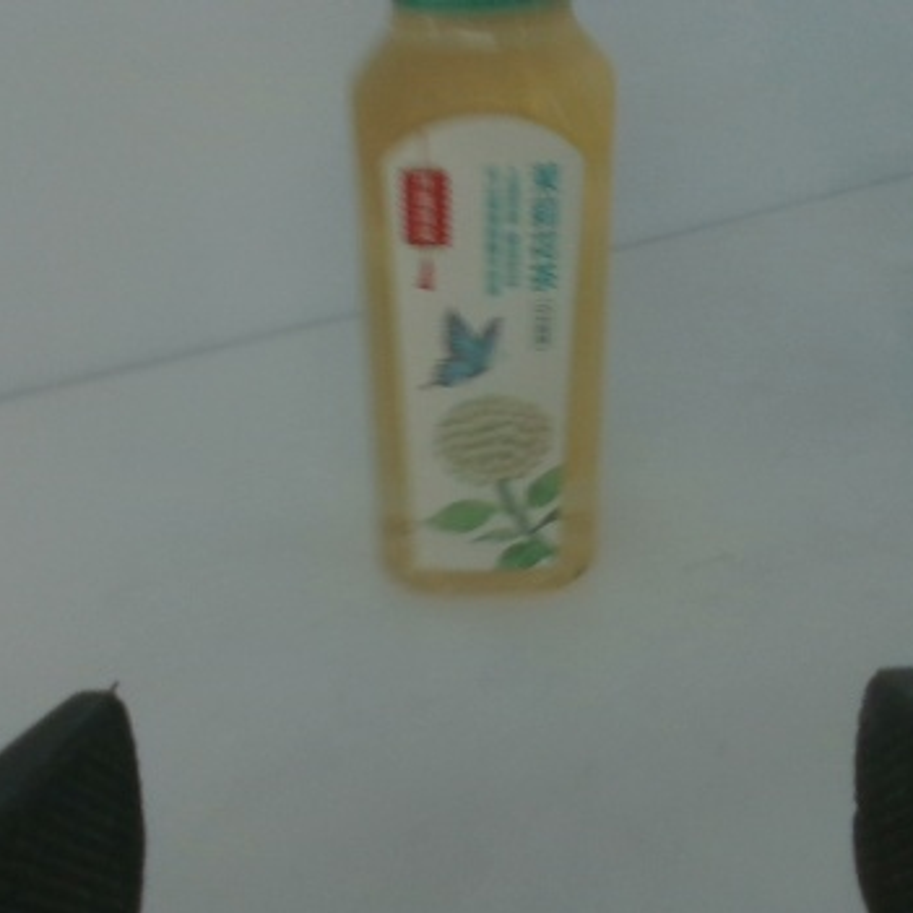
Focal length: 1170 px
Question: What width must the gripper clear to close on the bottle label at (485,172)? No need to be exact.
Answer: 4 cm.

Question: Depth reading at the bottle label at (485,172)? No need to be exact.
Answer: 25 cm.

